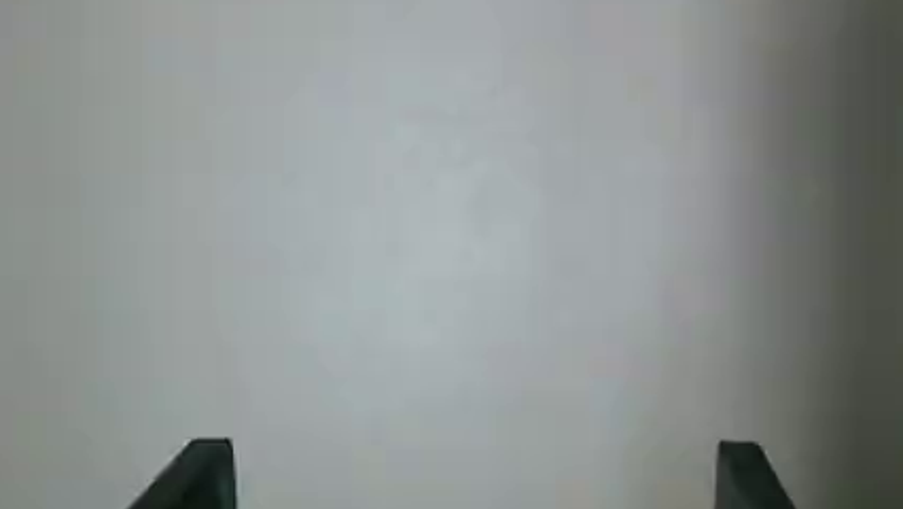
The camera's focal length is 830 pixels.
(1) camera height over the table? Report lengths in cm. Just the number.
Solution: 56
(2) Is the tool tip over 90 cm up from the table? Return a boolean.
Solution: False
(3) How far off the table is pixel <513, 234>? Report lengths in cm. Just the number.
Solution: 0
